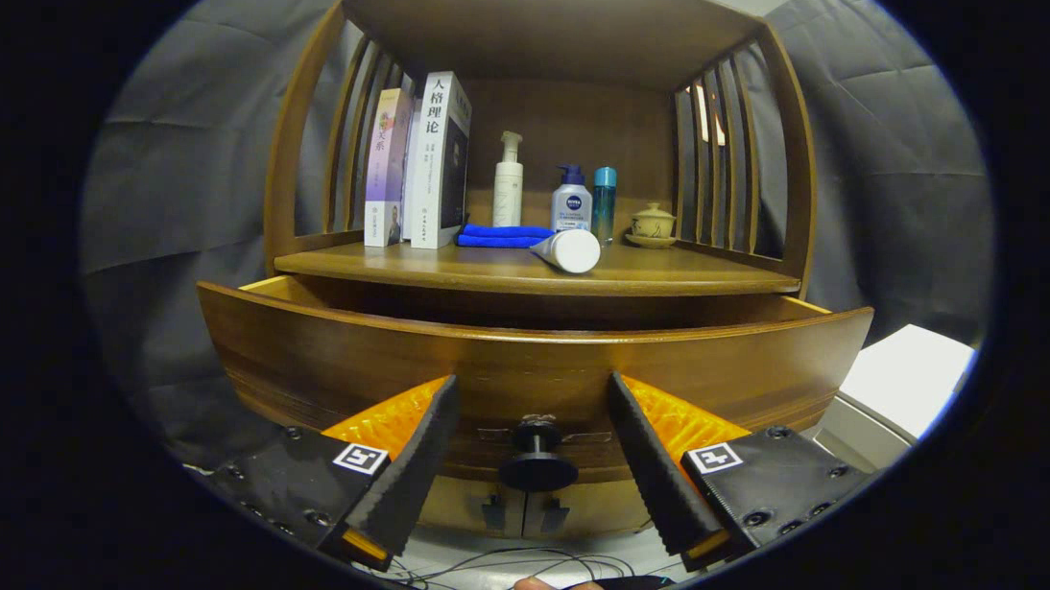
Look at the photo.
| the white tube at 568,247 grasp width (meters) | 0.043 |
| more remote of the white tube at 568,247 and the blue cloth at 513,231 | blue cloth |
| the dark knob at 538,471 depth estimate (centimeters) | 10.3 |
